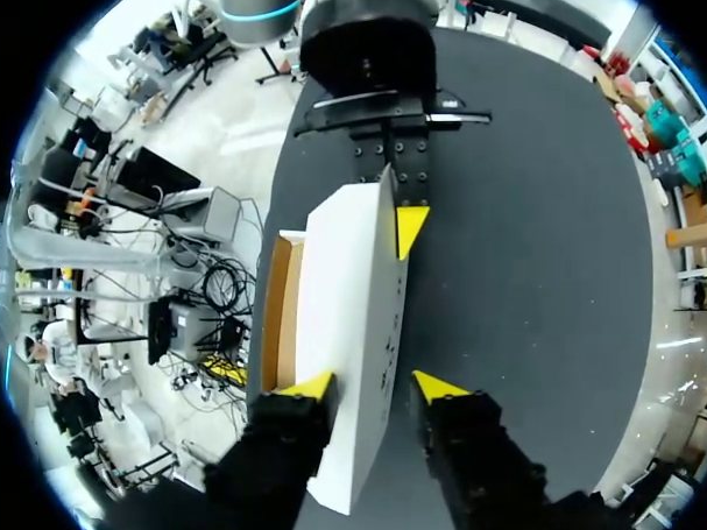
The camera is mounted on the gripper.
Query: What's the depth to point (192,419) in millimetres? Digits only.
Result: 1170
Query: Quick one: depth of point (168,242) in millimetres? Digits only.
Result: 955
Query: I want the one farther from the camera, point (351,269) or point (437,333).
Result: point (437,333)
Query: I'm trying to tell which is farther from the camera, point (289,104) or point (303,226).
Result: point (289,104)
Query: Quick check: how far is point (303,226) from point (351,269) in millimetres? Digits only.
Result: 201
